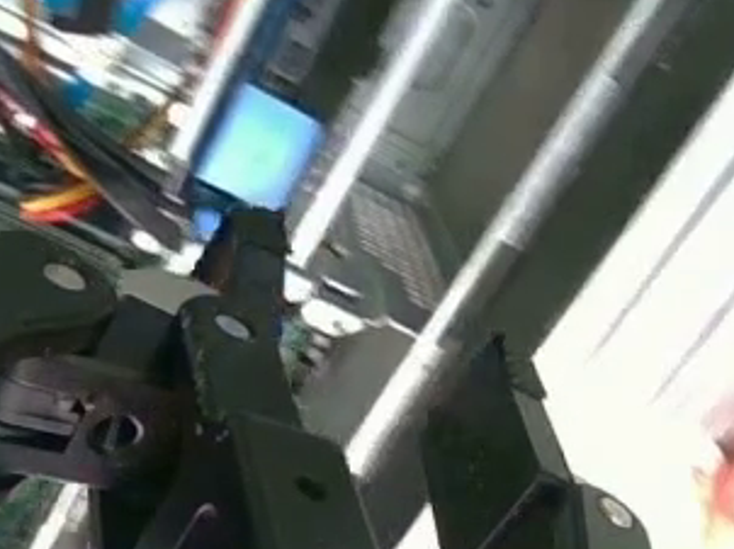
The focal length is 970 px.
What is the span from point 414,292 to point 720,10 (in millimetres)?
114

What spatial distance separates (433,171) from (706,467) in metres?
0.202

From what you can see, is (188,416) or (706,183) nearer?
(188,416)

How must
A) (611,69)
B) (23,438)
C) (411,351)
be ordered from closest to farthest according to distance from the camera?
(23,438) → (611,69) → (411,351)

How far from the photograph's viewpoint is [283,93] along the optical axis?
0.240 metres

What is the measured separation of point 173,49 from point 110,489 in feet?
0.978

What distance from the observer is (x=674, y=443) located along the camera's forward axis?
0.472 meters

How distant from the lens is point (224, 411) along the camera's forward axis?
3.73 inches

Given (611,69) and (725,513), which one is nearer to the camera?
(611,69)

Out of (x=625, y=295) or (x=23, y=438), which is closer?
(x=23, y=438)

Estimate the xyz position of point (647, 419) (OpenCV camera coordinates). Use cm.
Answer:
(13.4, 7.0, 46.6)

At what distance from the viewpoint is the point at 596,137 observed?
0.231 meters

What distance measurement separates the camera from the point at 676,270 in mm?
437

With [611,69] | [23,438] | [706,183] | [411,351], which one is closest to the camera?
[23,438]

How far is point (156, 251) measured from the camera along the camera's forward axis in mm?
371

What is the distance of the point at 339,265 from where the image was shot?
0.278m

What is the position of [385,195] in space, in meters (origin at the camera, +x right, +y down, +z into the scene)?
(0.007, -0.030, 0.388)

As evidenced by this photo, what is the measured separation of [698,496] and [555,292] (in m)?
0.276

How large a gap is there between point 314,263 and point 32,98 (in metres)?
0.114

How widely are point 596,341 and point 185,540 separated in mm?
378

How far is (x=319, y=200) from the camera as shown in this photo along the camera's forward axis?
24.6 centimetres

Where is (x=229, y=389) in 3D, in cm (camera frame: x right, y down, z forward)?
(-1.4, 1.2, 10.0)

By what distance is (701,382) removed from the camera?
46.0 cm
